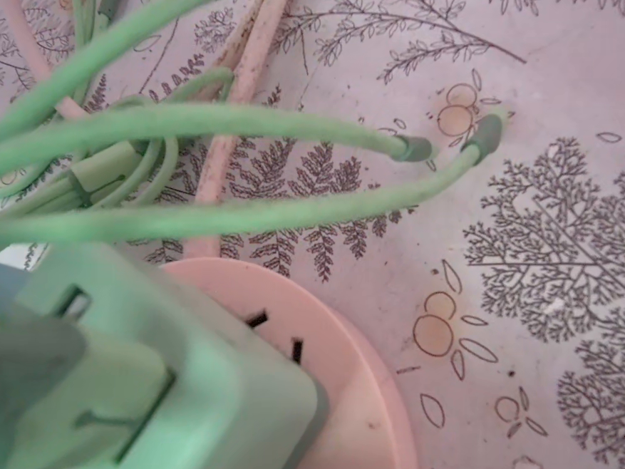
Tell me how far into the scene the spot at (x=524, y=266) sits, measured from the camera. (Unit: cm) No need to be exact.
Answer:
around 12 centimeters
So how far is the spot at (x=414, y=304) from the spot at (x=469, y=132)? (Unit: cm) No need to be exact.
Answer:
around 5 centimeters
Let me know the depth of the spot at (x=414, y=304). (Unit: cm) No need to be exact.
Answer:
around 13 centimeters
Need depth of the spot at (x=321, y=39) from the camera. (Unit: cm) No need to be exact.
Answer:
around 17 centimeters
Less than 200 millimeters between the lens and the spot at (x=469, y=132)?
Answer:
yep
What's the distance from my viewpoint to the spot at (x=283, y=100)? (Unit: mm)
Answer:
around 168 millimeters
